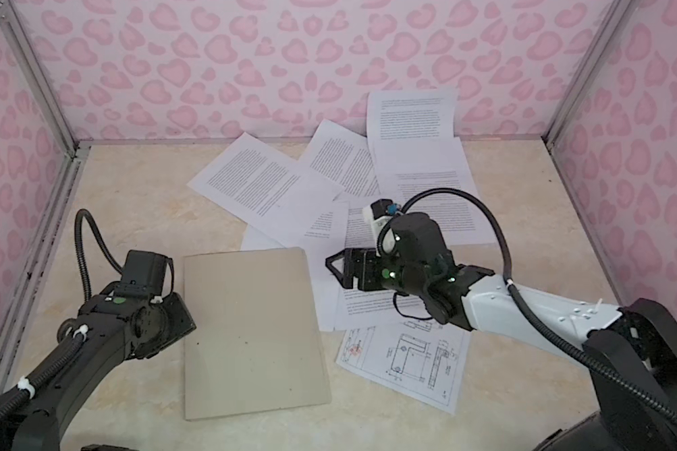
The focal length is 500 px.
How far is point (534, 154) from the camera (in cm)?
121.5
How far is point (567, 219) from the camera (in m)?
1.083
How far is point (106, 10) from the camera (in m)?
1.002
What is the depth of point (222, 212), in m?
1.102
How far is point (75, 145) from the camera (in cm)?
125.5
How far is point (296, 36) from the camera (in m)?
1.061
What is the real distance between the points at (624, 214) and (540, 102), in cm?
31.1
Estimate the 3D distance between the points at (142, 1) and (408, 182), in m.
0.683
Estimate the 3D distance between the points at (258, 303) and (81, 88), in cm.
63.9
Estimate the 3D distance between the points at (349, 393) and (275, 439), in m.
0.143
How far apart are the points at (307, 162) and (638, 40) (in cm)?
70.3
